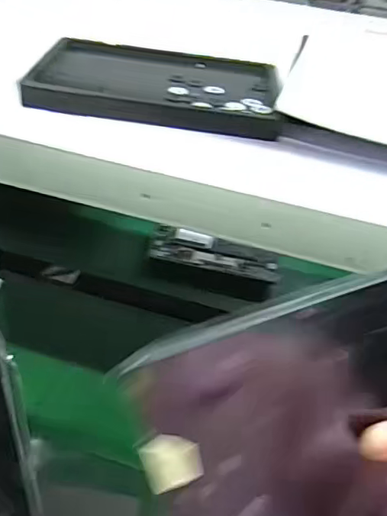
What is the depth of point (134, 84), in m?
0.527
